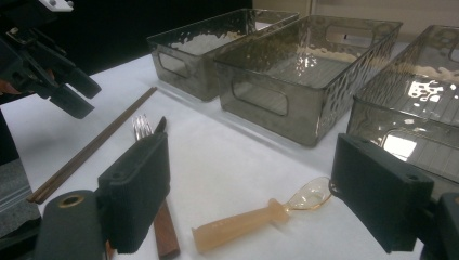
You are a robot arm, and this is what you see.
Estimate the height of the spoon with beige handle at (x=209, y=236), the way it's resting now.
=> The spoon with beige handle at (x=209, y=236) rises 1.6 centimetres from the table.
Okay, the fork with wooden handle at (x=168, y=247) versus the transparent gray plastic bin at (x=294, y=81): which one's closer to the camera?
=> Comparing how far the fork with wooden handle at (x=168, y=247) and the transparent gray plastic bin at (x=294, y=81) are from the camera, the nearer is the fork with wooden handle.
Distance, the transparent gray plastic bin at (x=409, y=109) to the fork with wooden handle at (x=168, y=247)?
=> As the crow flies, the transparent gray plastic bin at (x=409, y=109) to the fork with wooden handle at (x=168, y=247) is 33.0 centimetres.
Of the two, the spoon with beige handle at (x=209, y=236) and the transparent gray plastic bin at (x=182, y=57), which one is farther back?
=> Comparing the spoon with beige handle at (x=209, y=236) with the transparent gray plastic bin at (x=182, y=57), the object at greater depth is the transparent gray plastic bin.
